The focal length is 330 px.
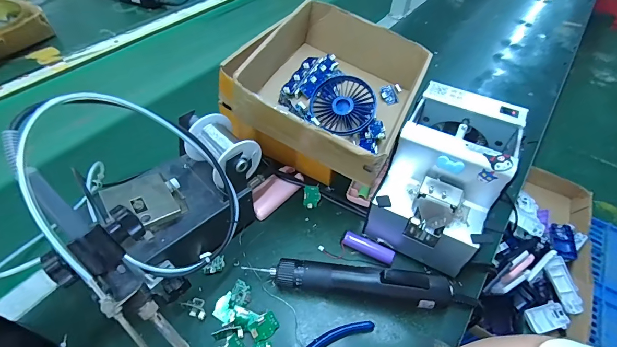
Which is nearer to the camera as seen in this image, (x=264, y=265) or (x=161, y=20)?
(x=264, y=265)

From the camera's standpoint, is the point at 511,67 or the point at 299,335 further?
the point at 511,67

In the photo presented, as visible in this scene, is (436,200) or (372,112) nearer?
(436,200)

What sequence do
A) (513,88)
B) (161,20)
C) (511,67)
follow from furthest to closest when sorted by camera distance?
(161,20)
(511,67)
(513,88)

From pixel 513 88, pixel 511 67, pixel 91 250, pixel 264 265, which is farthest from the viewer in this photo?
pixel 511 67

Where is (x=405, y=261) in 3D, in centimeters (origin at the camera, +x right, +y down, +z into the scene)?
(12.7, 11.4, 42.6)

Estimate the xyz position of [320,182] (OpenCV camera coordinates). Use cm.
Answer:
(1.8, 1.4, 50.0)

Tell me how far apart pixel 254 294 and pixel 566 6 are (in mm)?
1152

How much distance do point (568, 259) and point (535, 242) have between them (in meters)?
0.074

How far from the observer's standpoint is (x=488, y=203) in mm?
374

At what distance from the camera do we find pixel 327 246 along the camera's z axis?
435mm

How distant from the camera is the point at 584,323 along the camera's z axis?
680 millimetres

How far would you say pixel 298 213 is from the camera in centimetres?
46.5

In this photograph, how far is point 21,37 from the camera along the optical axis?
686mm

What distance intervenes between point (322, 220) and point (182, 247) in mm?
187

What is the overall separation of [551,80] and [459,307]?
0.590 metres

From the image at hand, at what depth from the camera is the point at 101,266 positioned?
0.230 meters

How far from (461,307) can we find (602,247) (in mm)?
700

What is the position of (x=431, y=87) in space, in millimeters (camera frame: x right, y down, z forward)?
(159, -112, 423)

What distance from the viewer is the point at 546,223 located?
80.6 centimetres

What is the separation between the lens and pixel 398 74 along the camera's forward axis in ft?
2.058

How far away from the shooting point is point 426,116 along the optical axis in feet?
1.428

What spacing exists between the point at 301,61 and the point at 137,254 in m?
0.333
